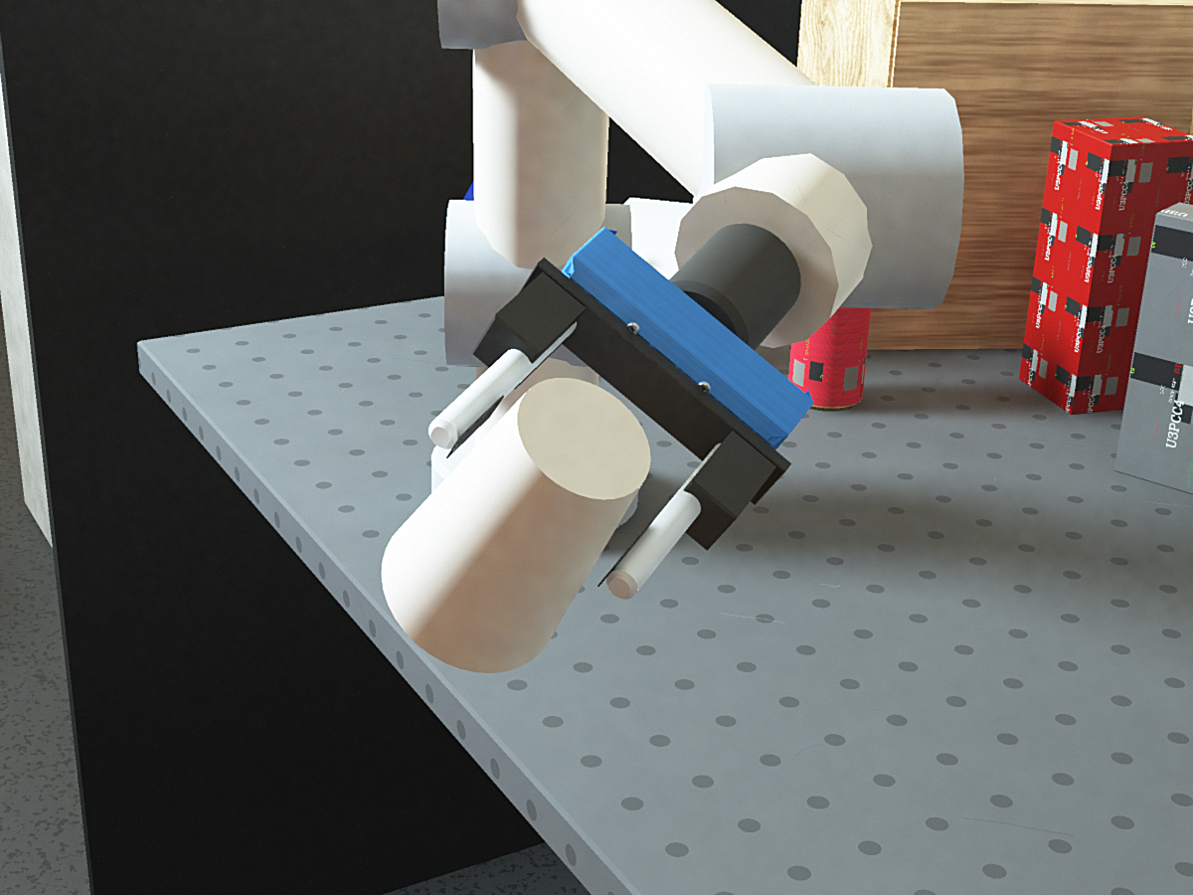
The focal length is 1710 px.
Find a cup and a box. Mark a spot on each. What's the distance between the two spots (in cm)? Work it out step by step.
Cup: at (516, 528), depth ≈ 54.1 cm
Box: at (1098, 255), depth ≈ 116.5 cm
Gap in the image plane ≈ 39.8 cm
Depth gap = 116.5 - 54.1 = 62.4 cm
Distance = √(gap in the image plane² + depth gap²) = √(39.8² + 62.4²) = 74.0 cm
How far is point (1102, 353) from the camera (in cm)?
119.9
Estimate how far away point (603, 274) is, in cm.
63.7
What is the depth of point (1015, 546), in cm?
102.0
